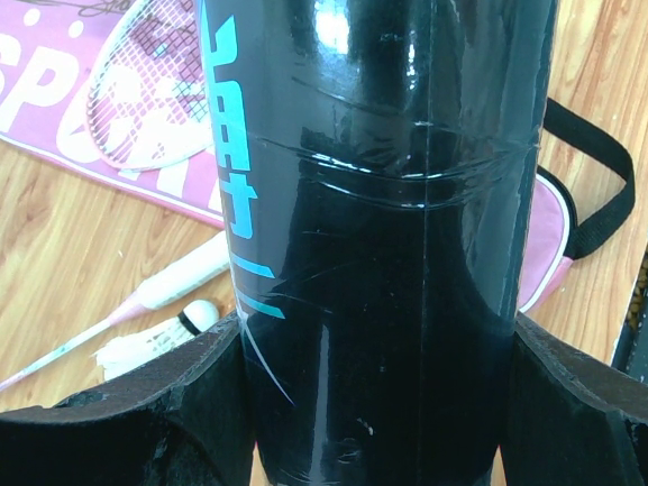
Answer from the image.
Q1. The surface at (x=350, y=274) or the surface at (x=557, y=319): which one is nearer the camera? Format: JSON
A1. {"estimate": "surface at (x=350, y=274)"}

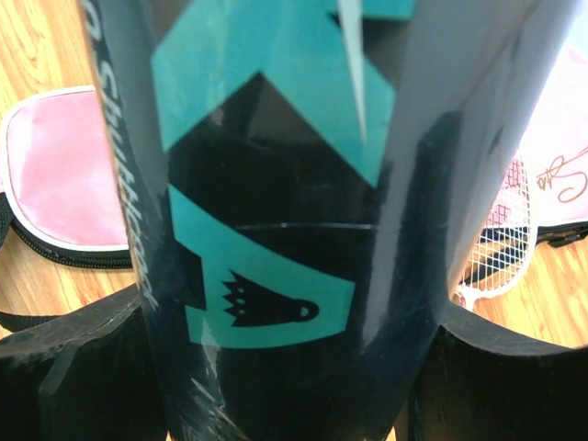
Q2. The surface at (x=298, y=423) or the surface at (x=37, y=256): which one is nearer the camera? Format: JSON
A2. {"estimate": "surface at (x=298, y=423)"}

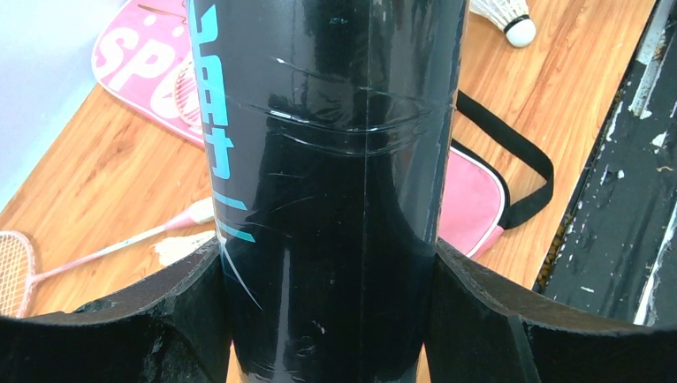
Q3. The surface at (x=467, y=64) or the surface at (x=52, y=240): which one is nearer the camera? Format: JSON
A3. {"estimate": "surface at (x=467, y=64)"}

